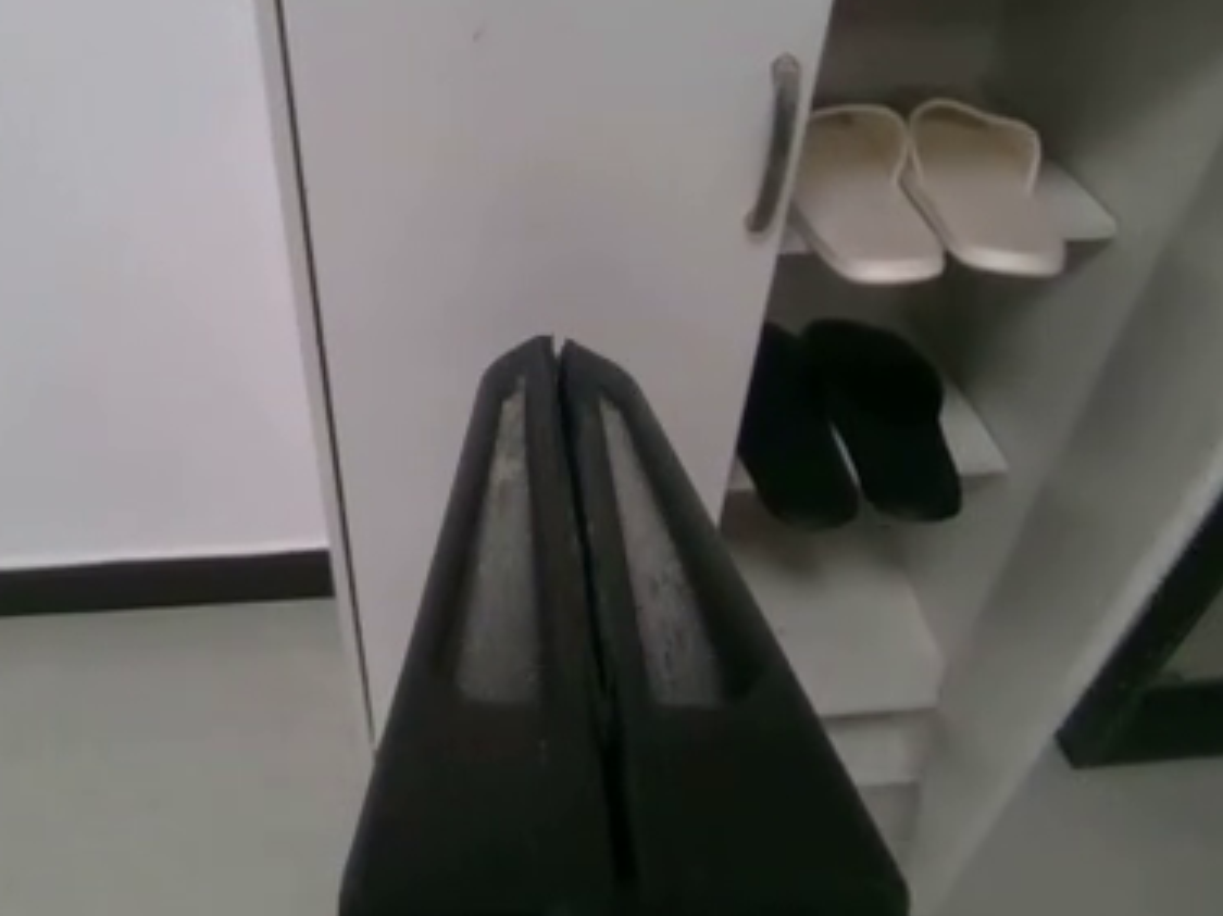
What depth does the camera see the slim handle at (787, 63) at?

Estimated at 18.2 inches.

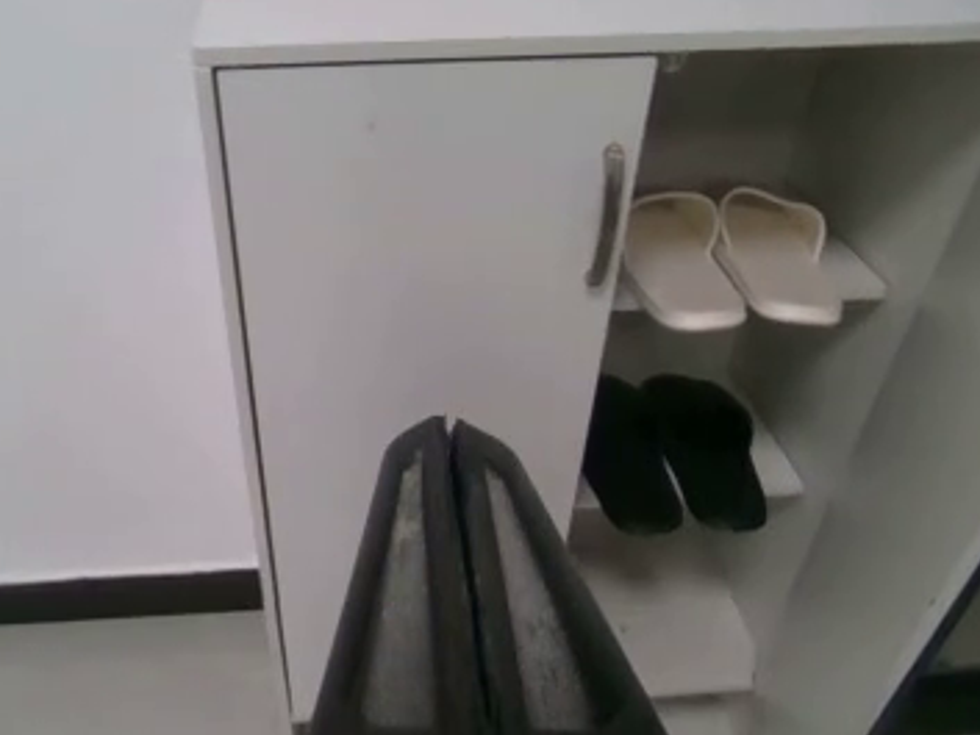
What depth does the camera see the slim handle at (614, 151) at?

Estimated at 19.8 inches.

